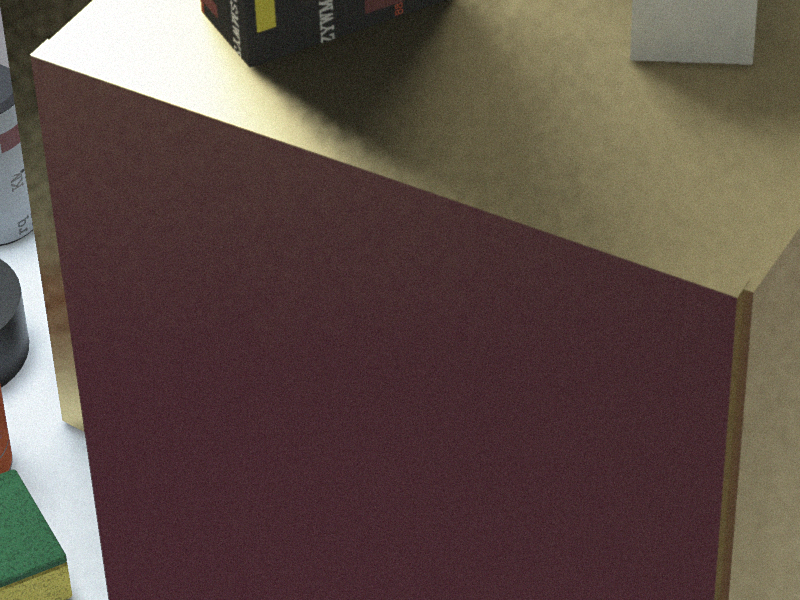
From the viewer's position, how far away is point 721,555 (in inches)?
39.22

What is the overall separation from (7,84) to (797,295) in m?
1.030

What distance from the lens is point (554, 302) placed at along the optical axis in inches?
37.59

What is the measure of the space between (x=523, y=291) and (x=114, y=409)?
0.784 ft

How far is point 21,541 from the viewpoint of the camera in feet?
5.521

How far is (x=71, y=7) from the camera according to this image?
1.550 metres

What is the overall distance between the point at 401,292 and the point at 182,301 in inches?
4.32

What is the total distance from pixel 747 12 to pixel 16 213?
1.029 meters

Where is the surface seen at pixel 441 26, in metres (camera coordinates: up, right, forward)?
(0.103, 0.016, 1.027)

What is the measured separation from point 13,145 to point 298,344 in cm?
89.8

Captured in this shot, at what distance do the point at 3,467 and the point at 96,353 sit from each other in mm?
672

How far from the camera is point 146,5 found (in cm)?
104.2

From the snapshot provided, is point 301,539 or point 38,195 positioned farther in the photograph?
point 38,195

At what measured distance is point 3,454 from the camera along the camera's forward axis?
5.776ft

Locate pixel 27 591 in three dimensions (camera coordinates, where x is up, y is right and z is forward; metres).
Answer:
(-0.179, -0.228, 1.674)

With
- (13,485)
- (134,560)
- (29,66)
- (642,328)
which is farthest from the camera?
(13,485)

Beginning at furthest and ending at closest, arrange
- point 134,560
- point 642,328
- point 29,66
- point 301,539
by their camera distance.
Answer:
1. point 29,66
2. point 134,560
3. point 301,539
4. point 642,328

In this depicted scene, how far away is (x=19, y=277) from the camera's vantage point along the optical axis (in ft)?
6.322

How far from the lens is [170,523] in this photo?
1.159m

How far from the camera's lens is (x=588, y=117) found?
98.3 centimetres

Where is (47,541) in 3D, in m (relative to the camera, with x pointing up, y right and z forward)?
(-0.149, -0.217, 1.682)

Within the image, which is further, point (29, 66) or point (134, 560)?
point (29, 66)

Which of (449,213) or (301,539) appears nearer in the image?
(449,213)
